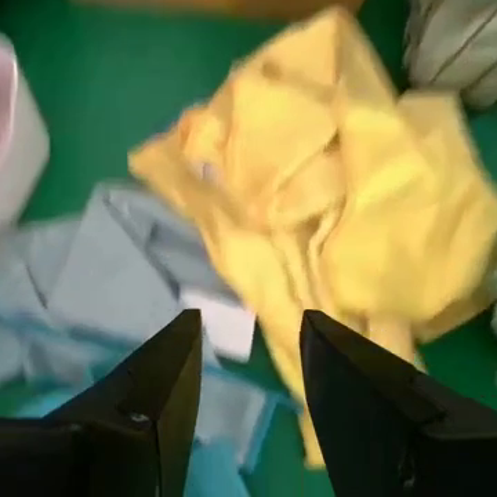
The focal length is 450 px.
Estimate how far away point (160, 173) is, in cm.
28.8
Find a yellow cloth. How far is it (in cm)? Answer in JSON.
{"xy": [318, 170], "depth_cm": 26.2}
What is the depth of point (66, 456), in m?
0.035
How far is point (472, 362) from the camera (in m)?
0.283
